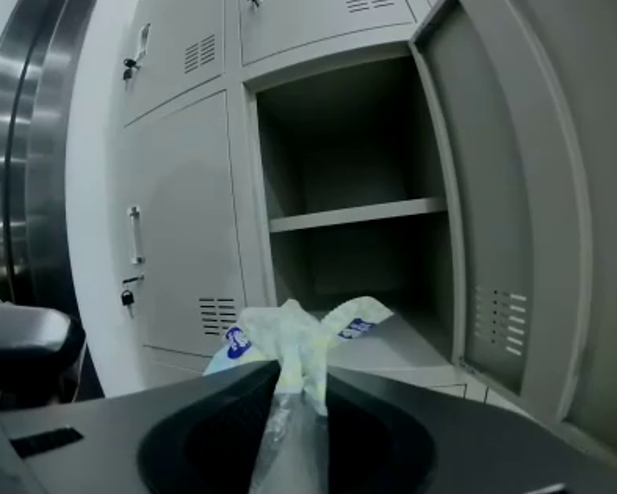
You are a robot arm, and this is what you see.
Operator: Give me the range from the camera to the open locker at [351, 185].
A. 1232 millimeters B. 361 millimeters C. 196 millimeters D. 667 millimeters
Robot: D
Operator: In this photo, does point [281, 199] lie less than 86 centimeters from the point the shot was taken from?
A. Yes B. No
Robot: A
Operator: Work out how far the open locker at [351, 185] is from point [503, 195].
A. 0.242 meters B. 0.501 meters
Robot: B
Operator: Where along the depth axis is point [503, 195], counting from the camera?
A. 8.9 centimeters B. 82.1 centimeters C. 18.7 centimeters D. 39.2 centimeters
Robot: C
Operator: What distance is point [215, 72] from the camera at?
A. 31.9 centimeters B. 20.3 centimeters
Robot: A
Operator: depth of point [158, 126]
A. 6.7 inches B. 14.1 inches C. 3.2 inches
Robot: B
